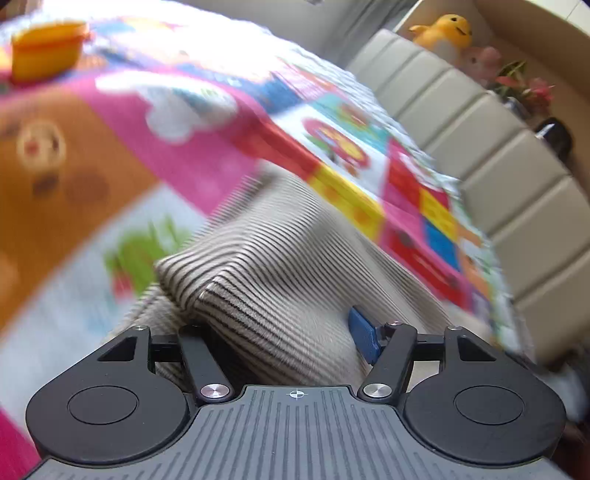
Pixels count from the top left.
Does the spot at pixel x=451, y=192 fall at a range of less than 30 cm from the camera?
No

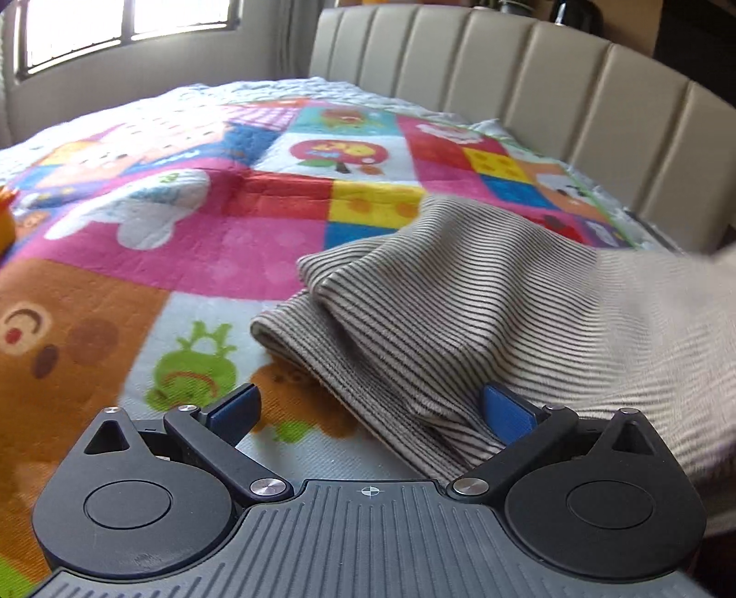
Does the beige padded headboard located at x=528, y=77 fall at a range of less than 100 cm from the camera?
Yes

